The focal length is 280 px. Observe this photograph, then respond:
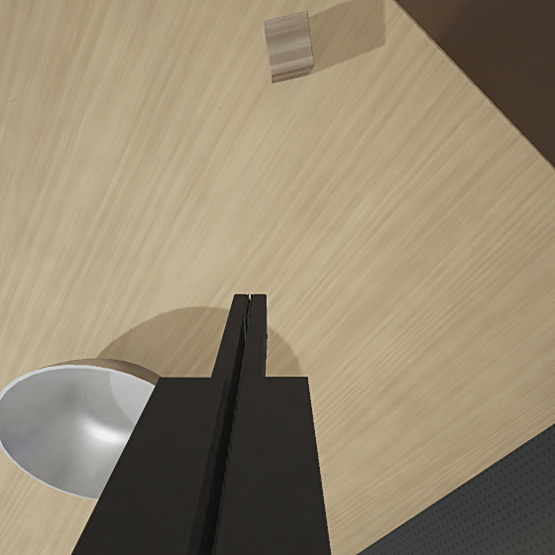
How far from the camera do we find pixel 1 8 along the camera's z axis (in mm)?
164

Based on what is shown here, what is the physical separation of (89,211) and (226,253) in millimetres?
105

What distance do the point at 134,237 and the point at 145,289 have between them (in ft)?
0.150

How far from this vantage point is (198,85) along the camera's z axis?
0.181 meters

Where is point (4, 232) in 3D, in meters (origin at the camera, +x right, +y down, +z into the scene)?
(-0.208, -0.034, 0.217)

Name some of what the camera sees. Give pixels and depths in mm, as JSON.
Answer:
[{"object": "cube", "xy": [288, 47], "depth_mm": 155}, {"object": "bowl", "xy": [73, 421], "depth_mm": 286}]

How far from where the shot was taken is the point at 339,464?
340 millimetres

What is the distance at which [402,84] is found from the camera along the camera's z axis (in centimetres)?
18.3

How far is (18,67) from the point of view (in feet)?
0.575

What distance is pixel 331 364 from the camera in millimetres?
277

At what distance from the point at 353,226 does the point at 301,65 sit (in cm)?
11.0

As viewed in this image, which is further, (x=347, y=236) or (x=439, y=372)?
(x=439, y=372)

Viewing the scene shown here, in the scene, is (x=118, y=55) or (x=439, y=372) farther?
(x=439, y=372)

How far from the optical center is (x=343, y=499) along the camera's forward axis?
36.9 cm

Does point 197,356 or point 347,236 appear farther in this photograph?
point 197,356

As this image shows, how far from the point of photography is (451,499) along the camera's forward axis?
0.452 metres

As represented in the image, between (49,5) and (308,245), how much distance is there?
0.213 meters

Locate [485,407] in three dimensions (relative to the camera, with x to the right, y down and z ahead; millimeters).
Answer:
(223, 140, 306)
